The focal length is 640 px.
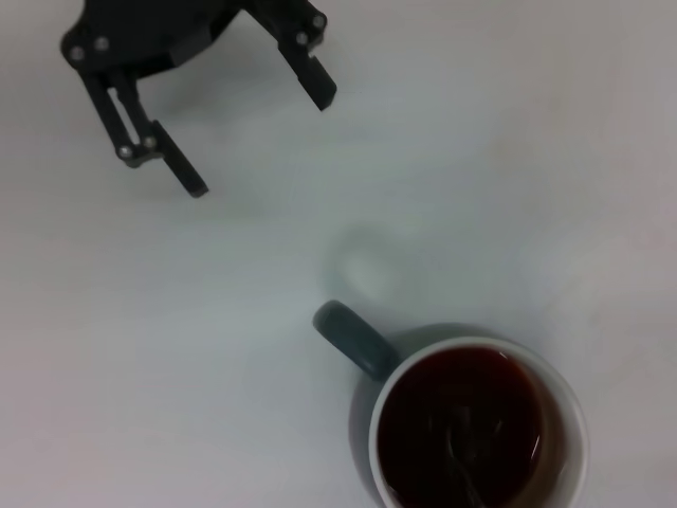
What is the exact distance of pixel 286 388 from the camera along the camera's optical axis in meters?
0.319

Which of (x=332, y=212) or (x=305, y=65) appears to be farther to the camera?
(x=332, y=212)

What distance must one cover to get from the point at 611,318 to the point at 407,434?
0.120 m

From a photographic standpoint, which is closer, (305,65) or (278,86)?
(305,65)

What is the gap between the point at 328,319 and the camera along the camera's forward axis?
11.81 inches

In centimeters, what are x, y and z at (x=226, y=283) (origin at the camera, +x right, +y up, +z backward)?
(-6.1, -1.4, -32.7)

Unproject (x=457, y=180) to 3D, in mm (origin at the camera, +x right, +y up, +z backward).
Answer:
(59, 39, -336)

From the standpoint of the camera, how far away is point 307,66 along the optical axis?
0.768 feet

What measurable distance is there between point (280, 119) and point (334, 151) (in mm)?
34

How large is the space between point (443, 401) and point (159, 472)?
142 mm

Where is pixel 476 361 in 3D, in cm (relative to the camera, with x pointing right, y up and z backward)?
(6.1, -4.9, -29.8)

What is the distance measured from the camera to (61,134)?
338 millimetres

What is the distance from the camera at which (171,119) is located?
340 mm

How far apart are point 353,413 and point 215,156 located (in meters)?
0.151

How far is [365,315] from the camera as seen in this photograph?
325 millimetres

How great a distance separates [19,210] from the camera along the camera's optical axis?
0.332 m

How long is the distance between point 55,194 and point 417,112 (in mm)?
193

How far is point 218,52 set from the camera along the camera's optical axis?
1.135ft

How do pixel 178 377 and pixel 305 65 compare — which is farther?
pixel 178 377

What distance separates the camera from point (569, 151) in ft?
1.109

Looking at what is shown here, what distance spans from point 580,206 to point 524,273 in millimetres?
46
